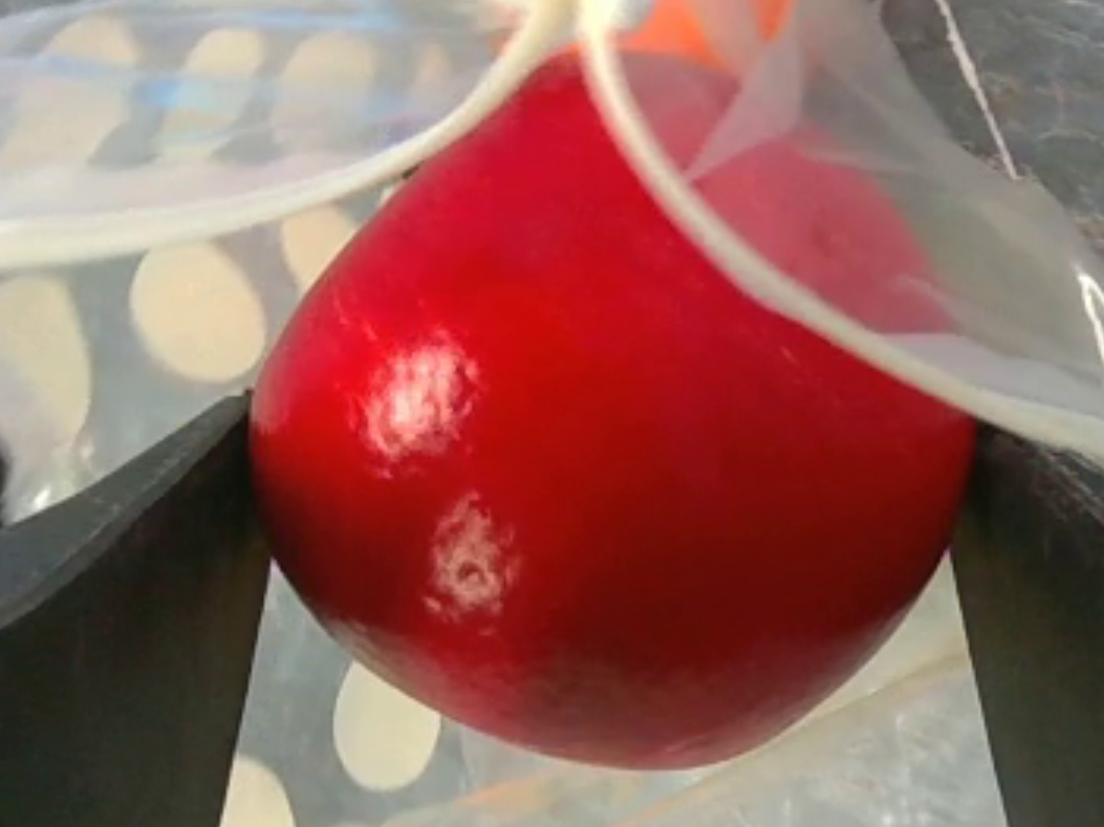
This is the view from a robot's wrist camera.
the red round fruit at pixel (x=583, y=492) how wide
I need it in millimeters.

66 mm

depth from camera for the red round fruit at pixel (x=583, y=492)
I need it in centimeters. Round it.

11 cm

